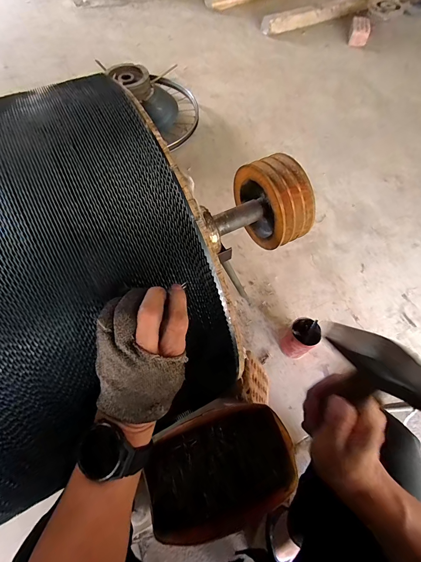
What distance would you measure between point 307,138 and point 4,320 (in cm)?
151.0

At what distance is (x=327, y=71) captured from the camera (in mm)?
1720

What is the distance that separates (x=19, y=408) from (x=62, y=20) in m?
2.534

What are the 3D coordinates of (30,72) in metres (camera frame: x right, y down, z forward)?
(-0.978, -1.130, 1.602)

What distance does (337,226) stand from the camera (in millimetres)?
1175

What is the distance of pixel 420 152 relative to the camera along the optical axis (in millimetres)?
1407

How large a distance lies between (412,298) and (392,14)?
6.507 ft

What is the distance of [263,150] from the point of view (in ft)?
4.580

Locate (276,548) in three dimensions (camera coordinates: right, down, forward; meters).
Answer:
(0.139, 0.558, 0.616)

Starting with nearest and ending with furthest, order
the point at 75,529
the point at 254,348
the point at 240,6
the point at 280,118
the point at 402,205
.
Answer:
the point at 75,529 → the point at 254,348 → the point at 402,205 → the point at 280,118 → the point at 240,6

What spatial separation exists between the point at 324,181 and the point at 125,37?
1495 mm

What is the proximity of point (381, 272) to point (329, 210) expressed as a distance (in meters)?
0.316

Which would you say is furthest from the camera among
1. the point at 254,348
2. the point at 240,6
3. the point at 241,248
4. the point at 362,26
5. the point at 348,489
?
the point at 240,6

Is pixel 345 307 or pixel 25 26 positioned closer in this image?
pixel 345 307

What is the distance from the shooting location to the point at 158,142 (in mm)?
338

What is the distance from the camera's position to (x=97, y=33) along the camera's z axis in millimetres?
1791

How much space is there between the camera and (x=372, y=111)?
1.586 metres

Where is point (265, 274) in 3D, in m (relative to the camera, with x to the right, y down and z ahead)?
(0.196, -0.022, 1.049)

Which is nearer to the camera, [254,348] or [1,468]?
[1,468]

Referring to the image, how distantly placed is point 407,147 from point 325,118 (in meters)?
0.420

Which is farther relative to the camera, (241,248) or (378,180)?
(378,180)

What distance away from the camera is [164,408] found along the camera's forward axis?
0.278m

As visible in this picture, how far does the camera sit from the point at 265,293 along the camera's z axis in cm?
101.4
